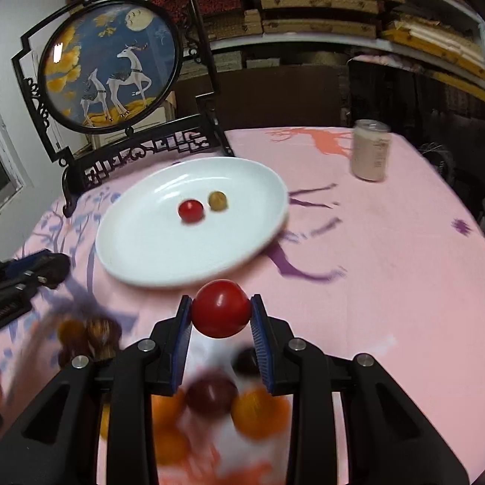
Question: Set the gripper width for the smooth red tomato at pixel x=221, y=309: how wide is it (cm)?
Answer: Roughly 3.0 centimetres

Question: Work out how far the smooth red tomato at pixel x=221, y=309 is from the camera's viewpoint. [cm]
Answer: Roughly 10.6 centimetres

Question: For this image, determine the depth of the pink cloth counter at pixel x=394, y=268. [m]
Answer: Roughly 0.191 metres

